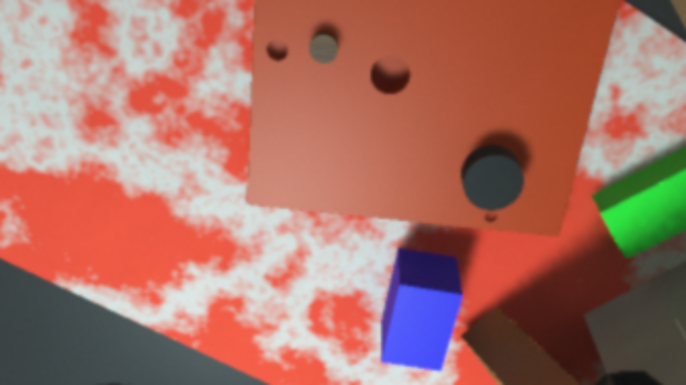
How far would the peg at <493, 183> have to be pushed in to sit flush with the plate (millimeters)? 16 millimetres.
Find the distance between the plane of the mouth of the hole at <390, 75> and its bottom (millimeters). 14 millimetres.
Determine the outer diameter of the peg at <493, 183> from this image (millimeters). 35 millimetres.
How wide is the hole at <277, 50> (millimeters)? 12 millimetres.
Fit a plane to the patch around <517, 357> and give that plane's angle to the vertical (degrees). 0°.
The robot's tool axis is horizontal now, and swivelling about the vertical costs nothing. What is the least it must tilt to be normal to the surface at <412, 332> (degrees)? 90°.
